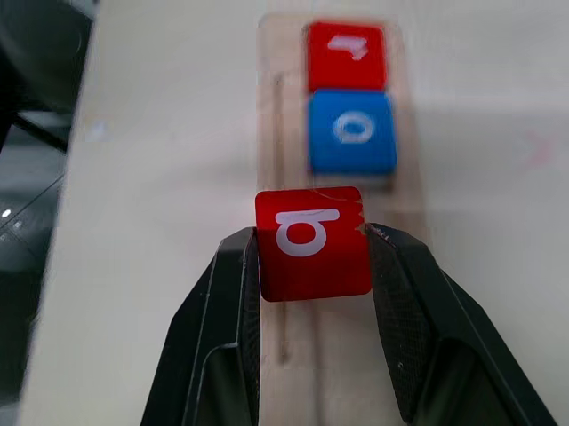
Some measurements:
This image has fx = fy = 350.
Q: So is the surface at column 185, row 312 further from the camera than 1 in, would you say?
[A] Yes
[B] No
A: A
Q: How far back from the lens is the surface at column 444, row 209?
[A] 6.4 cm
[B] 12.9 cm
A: B
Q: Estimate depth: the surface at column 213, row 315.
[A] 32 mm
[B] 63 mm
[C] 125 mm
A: B
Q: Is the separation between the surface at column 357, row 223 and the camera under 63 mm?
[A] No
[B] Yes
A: A
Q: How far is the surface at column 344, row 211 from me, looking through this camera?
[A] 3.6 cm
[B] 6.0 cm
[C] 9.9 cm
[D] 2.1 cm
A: C
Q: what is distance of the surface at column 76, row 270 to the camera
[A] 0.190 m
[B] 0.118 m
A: B
